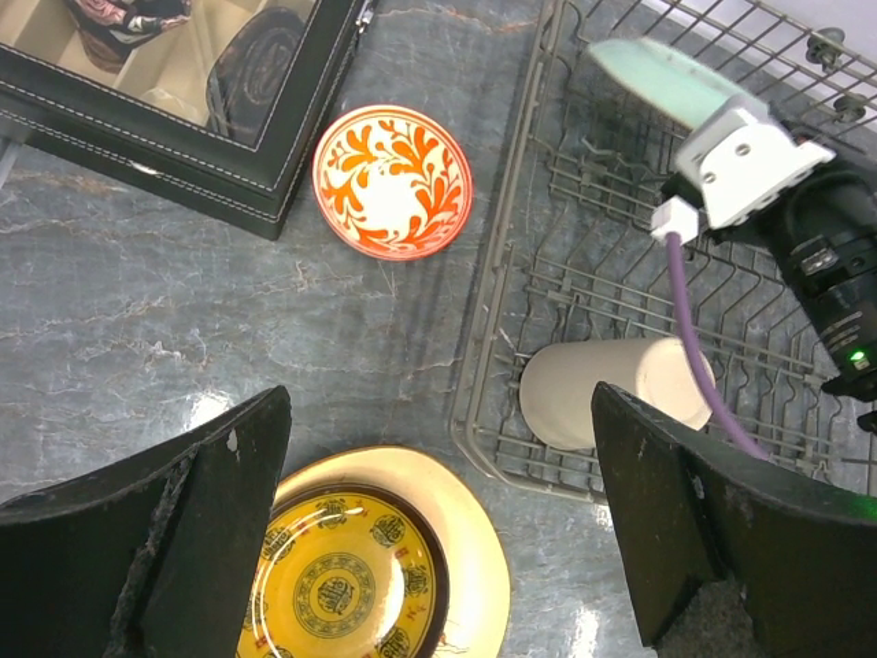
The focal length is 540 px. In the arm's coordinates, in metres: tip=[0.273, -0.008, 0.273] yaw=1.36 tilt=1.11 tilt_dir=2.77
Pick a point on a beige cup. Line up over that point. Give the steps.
Beige cup: at (573, 390)
Spot straight below the gripper: (337, 425)
Error right in the image ≈ 0.151 m
Error up in the image ≈ 0.023 m
Image right, in the arm's axes = (cos(yaw), sin(yaw)) = (cos(1.36), sin(1.36)) = (0.209, 0.978)
Image up, in the arm's axes = (-sin(yaw), cos(yaw)) = (-0.978, 0.209)
Move = error right · image right + error up · image up = 0.151 · (0.209, 0.978) + 0.023 · (-0.978, 0.209) = (0.009, 0.152) m
New position = tip + move = (0.273, -0.008) + (0.009, 0.152) = (0.282, 0.144) m
Length of the move = √(0.009² + 0.152²) = 0.152 m
Lined up before the move (within 0.02 m)? 0.152 ≥ 0.02, so no
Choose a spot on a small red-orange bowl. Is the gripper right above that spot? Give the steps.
Small red-orange bowl: at (393, 181)
Spot straight below the gripper: (337, 425)
Error right in the image ≈ 0.033 m
Error up in the image ≈ 0.188 m
Image right, in the arm's axes = (cos(yaw), sin(yaw)) = (cos(1.36), sin(1.36)) = (0.209, 0.978)
Image up, in the arm's axes = (-sin(yaw), cos(yaw)) = (-0.978, 0.209)
Move = error right · image right + error up · image up = 0.033 · (0.209, 0.978) + 0.188 · (-0.978, 0.209) = (-0.177, 0.072) m
New position = tip + move = (0.273, -0.008) + (-0.177, 0.072) = (0.096, 0.064) m
Length of the move = √((-0.177)² + 0.072²) = 0.191 m
Lined up (within 0.02 m)? 0.191 ≥ 0.02, so no
